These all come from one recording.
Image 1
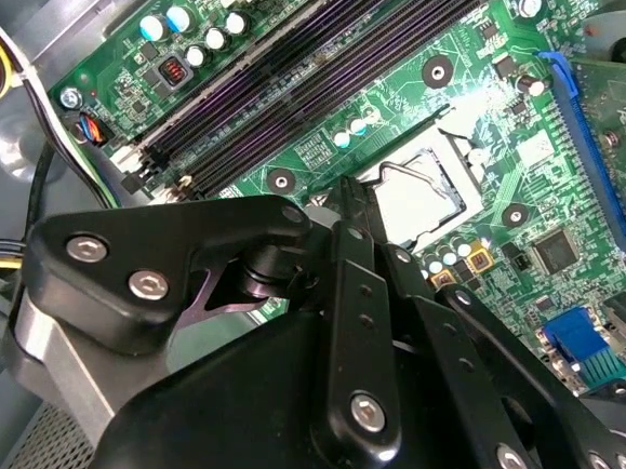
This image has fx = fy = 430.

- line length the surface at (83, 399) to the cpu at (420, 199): 15 cm.
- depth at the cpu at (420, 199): 18 cm.
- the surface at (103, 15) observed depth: 16 cm.
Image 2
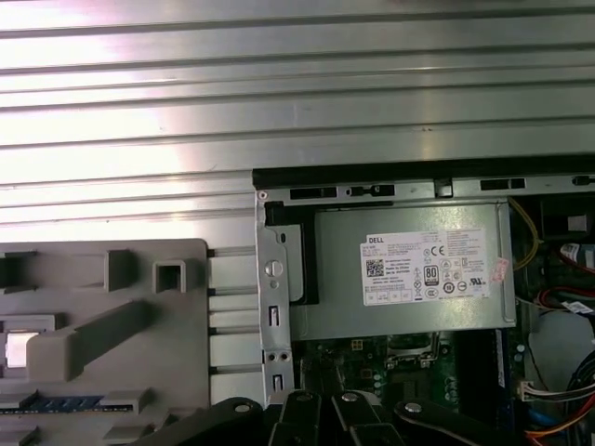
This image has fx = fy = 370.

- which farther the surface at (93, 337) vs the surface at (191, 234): The surface at (191, 234).
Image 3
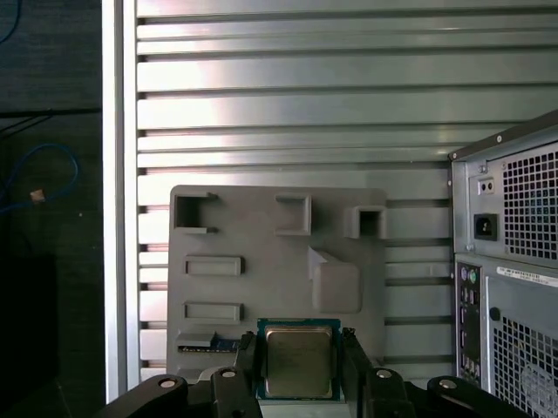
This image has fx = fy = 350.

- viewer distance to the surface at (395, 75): 36 cm.
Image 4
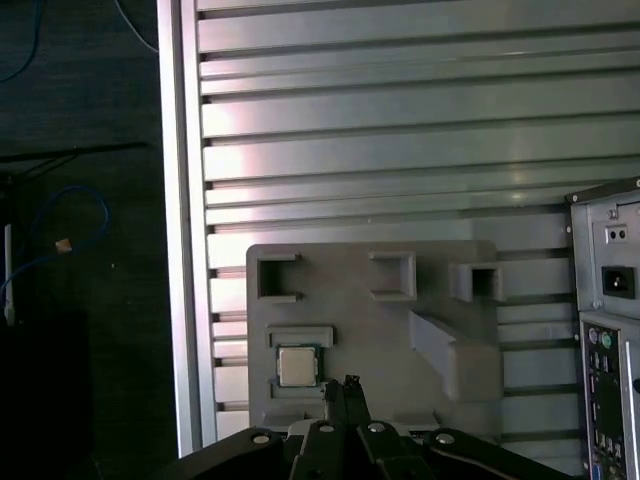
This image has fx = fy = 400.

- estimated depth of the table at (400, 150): 36 cm.
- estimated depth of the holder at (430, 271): 35 cm.
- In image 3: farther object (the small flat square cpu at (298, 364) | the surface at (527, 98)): The surface at (527, 98).
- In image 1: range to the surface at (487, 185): 19 cm.
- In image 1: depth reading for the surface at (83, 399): 7 cm.
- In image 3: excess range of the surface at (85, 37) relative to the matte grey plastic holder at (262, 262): 88 cm.
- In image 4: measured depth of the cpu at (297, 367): 33 cm.
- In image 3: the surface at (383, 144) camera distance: 36 cm.
